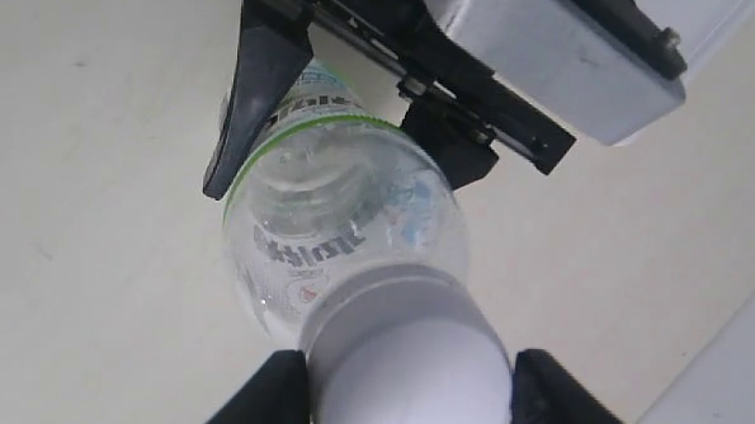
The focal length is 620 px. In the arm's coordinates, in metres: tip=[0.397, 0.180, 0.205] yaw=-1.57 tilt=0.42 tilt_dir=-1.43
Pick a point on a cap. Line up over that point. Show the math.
Cap: pixel (406, 406)
Where the gripper would land: (412, 398)
Error right in the picture ≈ -0.006 m
Error up in the picture ≈ 0.006 m
Picture right, in the arm's axes = (cos(yaw), sin(yaw)) = (cos(-1.57), sin(-1.57)) = (0.001, -1.000)
Picture up, in the arm's axes = (-sin(yaw), cos(yaw)) = (1.000, 0.001)
Move = error right * picture right + error up * picture up = -0.006 * (0.001, -1.000) + 0.006 * (1.000, 0.001) = (0.006, 0.006) m
New position = tip + move = (0.397, 0.180) + (0.006, 0.006) = (0.403, 0.186) m
Length of the move = sqrt(0.006^2 + 0.006^2) = 0.008 m
Lined up before moving (within 0.02 m)? 0.008 < 0.02, so yes
